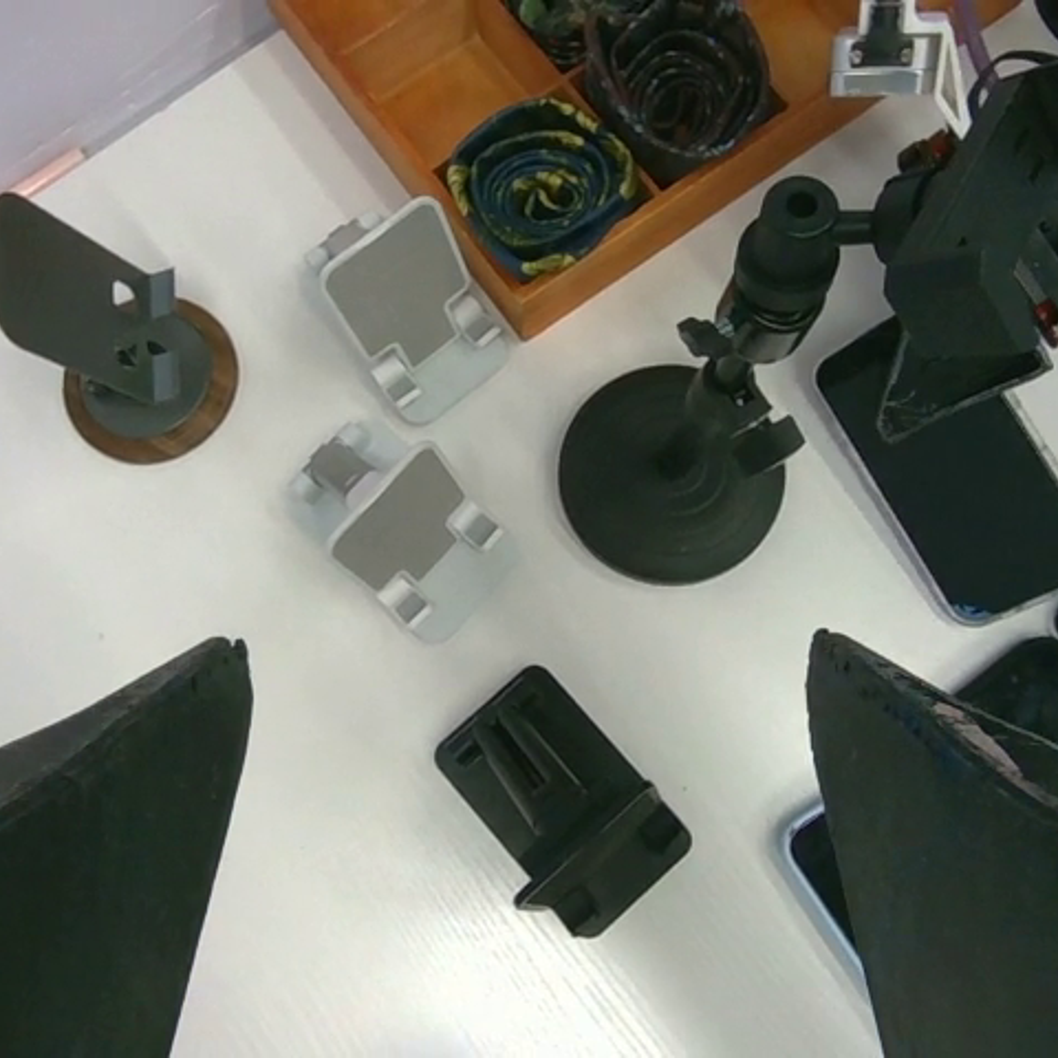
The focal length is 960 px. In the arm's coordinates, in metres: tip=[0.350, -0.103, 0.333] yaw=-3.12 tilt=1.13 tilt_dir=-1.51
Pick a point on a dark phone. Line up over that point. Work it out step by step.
Dark phone: pixel (979, 505)
Where the gripper would land: (583, 728)
Gap right in the picture ≈ 0.195 m
Gap up in the picture ≈ 0.105 m
Picture right, in the arm's axes = (cos(yaw), sin(yaw)) = (cos(-3.12), sin(-3.12)) = (-1.000, -0.022)
Picture up, in the arm's axes = (-sin(yaw), cos(yaw)) = (0.022, -1.000)
Move = gap right × picture right + gap up × picture up = 0.195 × (-1.000, -0.022) + 0.105 × (0.022, -1.000) = (-0.193, -0.109) m
Goal = tip + move = (0.350, -0.103) + (-0.193, -0.109) = (0.157, -0.212) m
Length of the move = √((-0.193)² + (-0.109)²) = 0.222 m
Lined up already (within 0.02 m)? 0.222 ≥ 0.02, so no
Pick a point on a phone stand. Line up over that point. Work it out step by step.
Phone stand: pixel (142, 351)
Where the gripper would land: (583, 728)
Gap right in the picture ≈ -0.205 m
Gap up in the picture ≈ 0.174 m
Picture right, in the arm's axes = (cos(yaw), sin(yaw)) = (cos(-3.12), sin(-3.12)) = (-1.000, -0.022)
Picture up, in the arm's axes = (-sin(yaw), cos(yaw)) = (0.022, -1.000)
Move = gap right × picture right + gap up × picture up = -0.205 × (-1.000, -0.022) + 0.174 × (0.022, -1.000) = (0.209, -0.169) m
Goal = tip + move = (0.350, -0.103) + (0.209, -0.169) = (0.559, -0.272) m
Length of the move = √(0.209² + (-0.169)²) = 0.269 m
Lined up already (within 0.02 m)? 0.269 ≥ 0.02, so no
